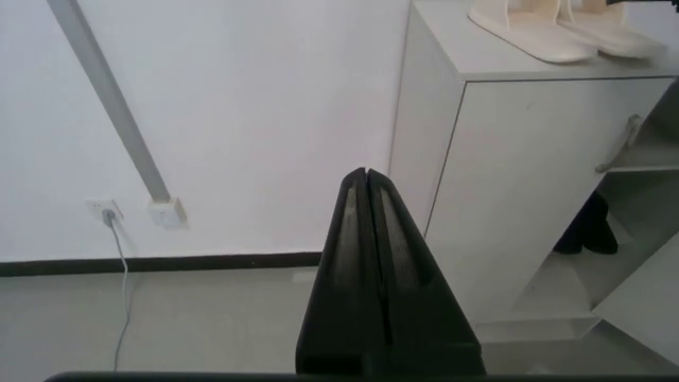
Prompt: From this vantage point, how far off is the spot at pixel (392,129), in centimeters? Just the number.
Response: 64.7

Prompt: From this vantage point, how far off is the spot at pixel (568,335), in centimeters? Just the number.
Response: 80.3

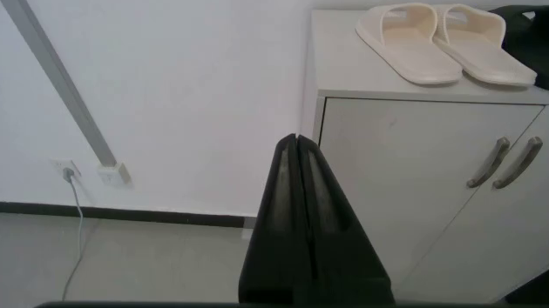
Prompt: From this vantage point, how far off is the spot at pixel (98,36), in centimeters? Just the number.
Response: 49.9

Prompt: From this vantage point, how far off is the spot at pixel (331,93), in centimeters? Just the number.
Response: 26.8

